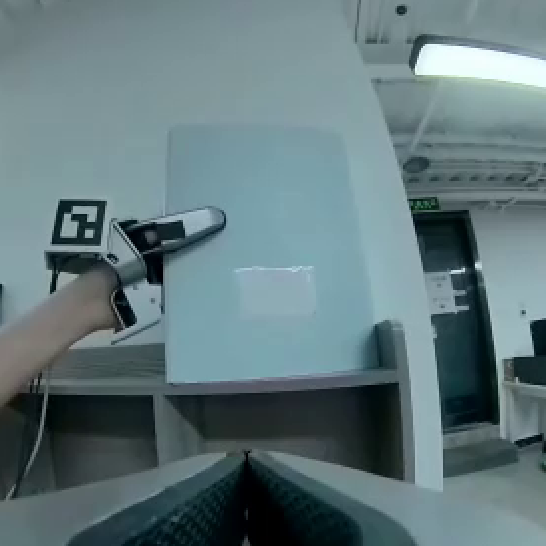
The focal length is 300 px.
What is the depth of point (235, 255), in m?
0.332
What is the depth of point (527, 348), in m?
2.563
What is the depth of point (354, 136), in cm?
46.6
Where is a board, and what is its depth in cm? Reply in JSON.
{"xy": [263, 253], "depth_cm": 33.6}
